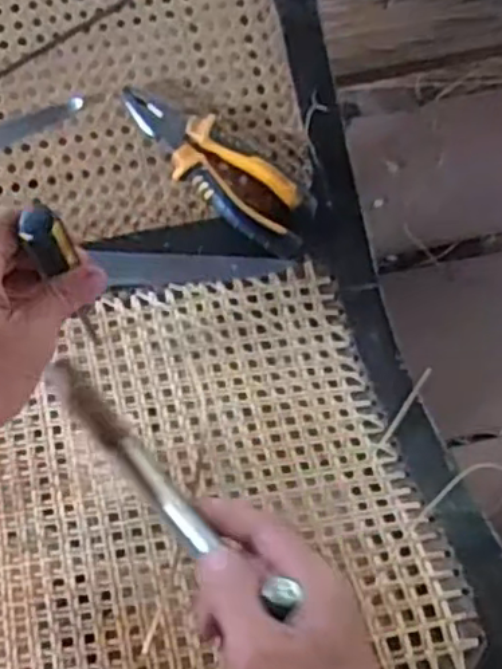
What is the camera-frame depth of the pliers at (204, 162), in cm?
56.1
